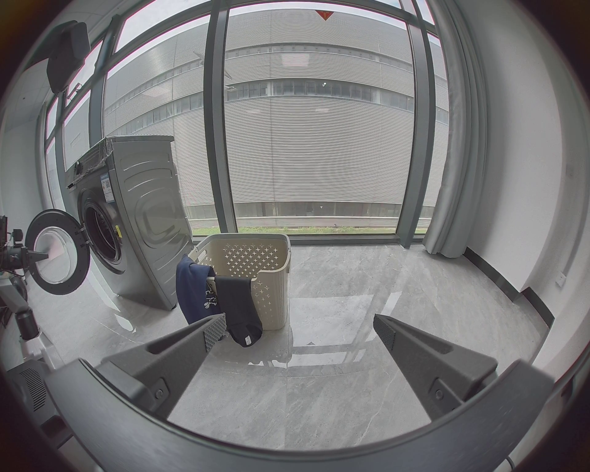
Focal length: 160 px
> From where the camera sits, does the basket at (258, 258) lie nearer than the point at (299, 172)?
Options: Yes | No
Yes
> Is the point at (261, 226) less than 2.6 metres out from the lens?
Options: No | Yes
Yes
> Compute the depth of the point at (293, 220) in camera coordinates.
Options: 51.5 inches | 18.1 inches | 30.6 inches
51.5 inches
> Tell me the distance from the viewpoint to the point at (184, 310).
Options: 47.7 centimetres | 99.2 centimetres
47.7 centimetres
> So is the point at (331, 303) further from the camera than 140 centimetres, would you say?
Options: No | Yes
No
